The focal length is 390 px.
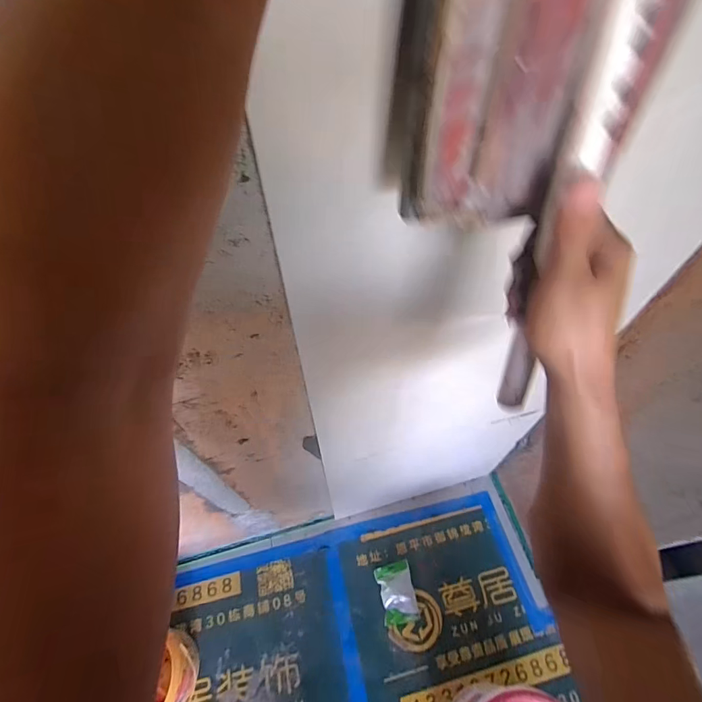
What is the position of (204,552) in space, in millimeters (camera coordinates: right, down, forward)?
(-470, 648, 1265)

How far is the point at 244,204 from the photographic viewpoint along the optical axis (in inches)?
13.75

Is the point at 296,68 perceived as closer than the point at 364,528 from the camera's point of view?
Yes

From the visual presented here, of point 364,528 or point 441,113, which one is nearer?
point 441,113

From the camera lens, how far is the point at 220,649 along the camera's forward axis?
3.856 ft

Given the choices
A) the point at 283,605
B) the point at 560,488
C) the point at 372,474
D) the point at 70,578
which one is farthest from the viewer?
the point at 372,474

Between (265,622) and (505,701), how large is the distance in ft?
2.349

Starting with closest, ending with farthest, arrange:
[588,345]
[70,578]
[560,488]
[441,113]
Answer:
[70,578] < [441,113] < [588,345] < [560,488]

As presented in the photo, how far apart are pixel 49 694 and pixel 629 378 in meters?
0.908

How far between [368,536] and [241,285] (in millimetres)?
1174

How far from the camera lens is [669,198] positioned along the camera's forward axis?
569 millimetres

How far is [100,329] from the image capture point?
11.5 cm

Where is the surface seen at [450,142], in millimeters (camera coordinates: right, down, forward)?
(63, -132, 249)

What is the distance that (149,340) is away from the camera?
13.1 cm

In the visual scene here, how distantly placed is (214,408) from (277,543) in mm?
944

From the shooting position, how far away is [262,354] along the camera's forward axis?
52.9 cm

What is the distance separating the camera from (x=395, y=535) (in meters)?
1.363

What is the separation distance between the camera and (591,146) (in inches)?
8.94

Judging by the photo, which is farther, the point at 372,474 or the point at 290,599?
the point at 372,474

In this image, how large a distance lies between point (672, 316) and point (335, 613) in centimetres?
120.2

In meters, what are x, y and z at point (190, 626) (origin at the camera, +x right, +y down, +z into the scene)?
(-0.485, 0.835, 1.191)

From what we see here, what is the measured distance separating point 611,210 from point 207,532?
135.8 centimetres

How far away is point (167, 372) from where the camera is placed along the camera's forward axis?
0.462 ft
